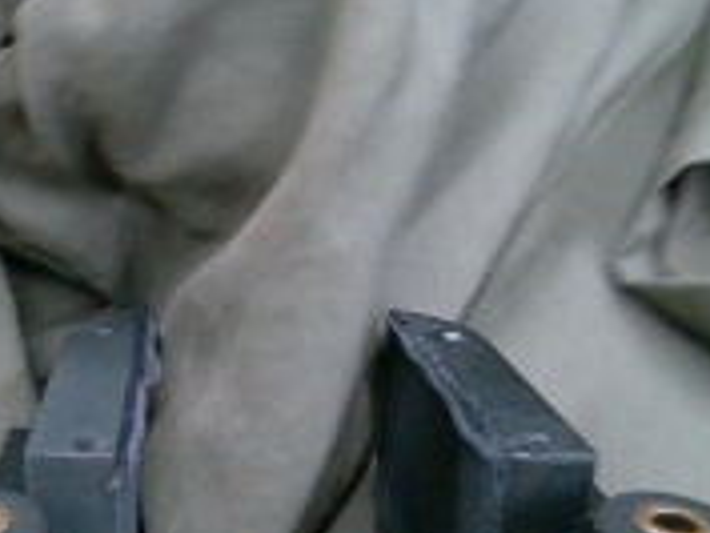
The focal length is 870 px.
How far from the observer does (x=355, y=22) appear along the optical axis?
99mm

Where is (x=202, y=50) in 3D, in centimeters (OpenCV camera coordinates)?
(-1.7, -2.4, 9.9)

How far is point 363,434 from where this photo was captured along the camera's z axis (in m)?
0.103

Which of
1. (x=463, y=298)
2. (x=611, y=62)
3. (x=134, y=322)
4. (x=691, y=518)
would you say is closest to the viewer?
(x=691, y=518)

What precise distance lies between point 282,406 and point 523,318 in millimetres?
44

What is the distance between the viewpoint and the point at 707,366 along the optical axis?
0.422 ft

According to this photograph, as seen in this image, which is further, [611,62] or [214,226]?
[611,62]

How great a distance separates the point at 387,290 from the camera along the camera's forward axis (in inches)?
4.49

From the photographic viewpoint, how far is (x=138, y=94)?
9.6 centimetres

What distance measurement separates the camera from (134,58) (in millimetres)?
94

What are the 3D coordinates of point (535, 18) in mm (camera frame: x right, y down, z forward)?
(25, -35, 135)

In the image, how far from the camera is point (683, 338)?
0.424 ft

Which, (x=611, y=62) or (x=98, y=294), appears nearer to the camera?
(x=98, y=294)

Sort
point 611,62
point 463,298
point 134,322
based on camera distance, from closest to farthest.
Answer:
point 134,322 → point 463,298 → point 611,62

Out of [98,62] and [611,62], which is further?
[611,62]

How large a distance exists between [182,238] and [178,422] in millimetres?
29

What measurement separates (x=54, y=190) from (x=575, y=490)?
0.224 ft

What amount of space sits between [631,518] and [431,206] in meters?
0.055

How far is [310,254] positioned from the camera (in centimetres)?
9.5

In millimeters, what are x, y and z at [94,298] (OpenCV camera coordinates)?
(-35, 4, 114)

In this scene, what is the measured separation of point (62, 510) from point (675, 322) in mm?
92

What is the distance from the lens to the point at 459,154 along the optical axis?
12.3 cm
